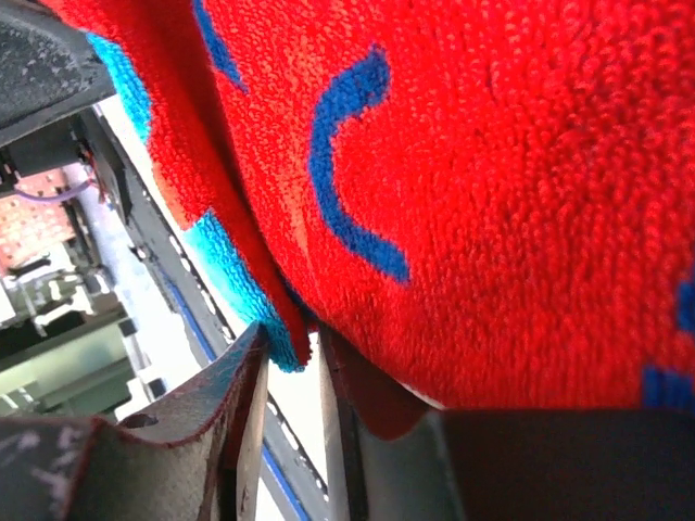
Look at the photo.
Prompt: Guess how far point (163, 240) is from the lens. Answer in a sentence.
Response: It's 32.3 centimeters away.

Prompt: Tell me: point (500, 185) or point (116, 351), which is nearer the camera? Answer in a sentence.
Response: Point (500, 185) is closer to the camera.

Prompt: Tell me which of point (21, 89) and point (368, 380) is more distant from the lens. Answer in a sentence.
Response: Point (21, 89) is further.

